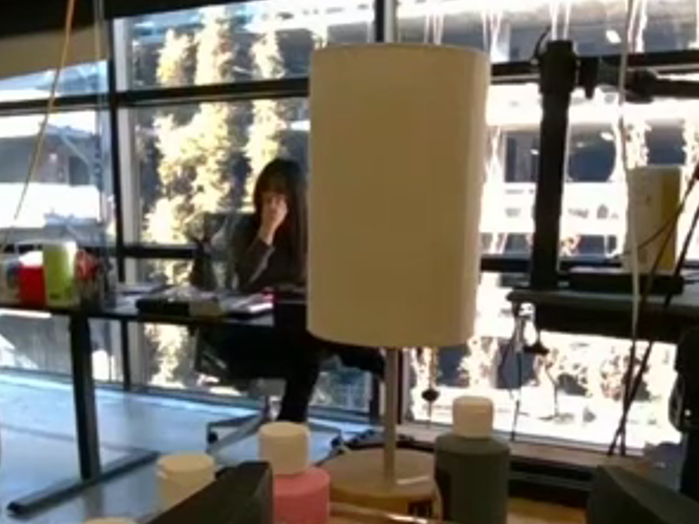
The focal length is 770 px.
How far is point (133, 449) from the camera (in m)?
3.39
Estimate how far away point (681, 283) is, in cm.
120.1
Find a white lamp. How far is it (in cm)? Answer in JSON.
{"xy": [394, 93], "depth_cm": 60.8}
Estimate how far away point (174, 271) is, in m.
3.95
